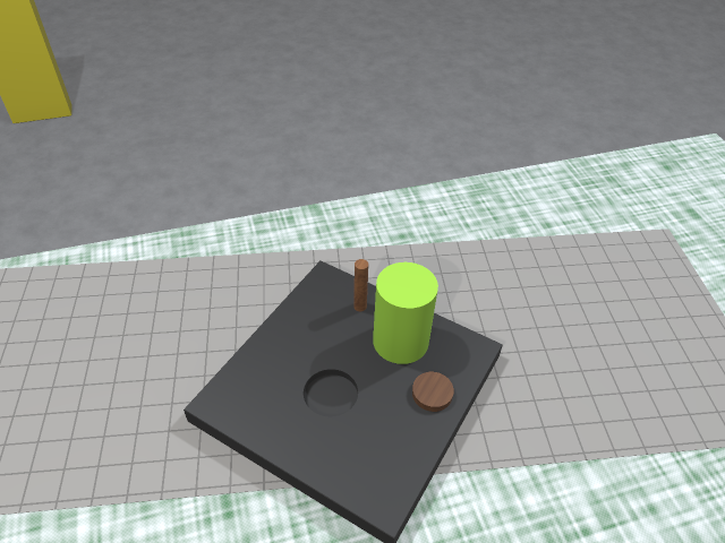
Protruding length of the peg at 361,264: 2.0 inches
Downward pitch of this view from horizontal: 47 deg
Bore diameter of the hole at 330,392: 1.6 inches
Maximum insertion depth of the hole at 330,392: 0.3 inches
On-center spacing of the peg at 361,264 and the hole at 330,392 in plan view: 3.4 inches
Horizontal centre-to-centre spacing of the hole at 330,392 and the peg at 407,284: 2.9 inches
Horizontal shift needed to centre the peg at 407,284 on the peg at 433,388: 2.1 inches
